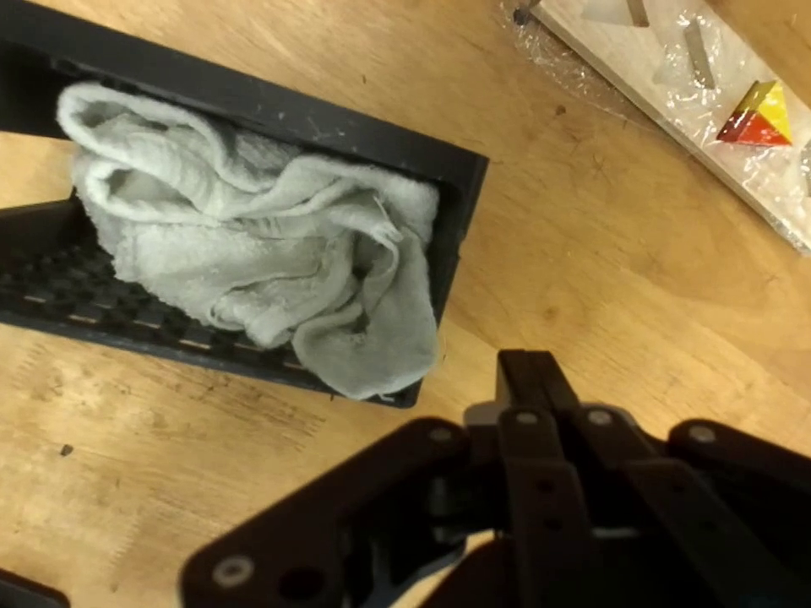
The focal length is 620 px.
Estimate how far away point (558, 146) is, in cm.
31.9
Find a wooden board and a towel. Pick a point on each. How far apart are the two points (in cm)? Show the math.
Wooden board: pixel (685, 117), depth ≈ 31.3 cm
Towel: pixel (261, 246), depth ≈ 20.4 cm
Gap across the image ≈ 20.1 cm
Depth gap = 31.3 - 20.4 = 10.9 cm
Straight-line distance = √(gap across the image² + depth gap²) = √(20.1² + 10.9²) = 22.9 cm
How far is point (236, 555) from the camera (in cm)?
8.8
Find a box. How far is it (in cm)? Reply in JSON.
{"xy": [280, 111], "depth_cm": 16.0}
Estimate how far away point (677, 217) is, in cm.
34.3
